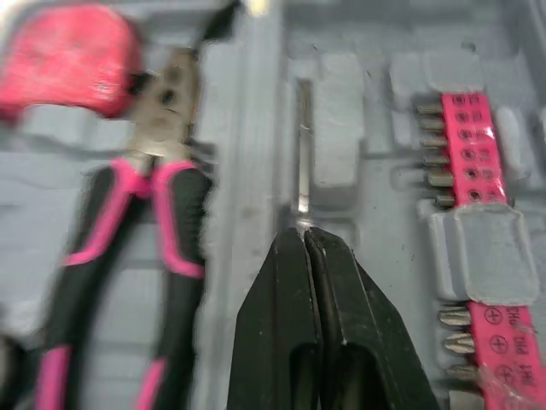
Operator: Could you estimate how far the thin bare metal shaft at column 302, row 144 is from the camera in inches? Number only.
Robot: 5.0
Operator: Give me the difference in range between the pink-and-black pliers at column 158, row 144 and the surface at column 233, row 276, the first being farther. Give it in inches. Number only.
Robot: 1.0
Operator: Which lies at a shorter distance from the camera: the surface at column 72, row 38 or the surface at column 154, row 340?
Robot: surface at column 154, row 340
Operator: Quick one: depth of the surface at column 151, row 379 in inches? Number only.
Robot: 3.9
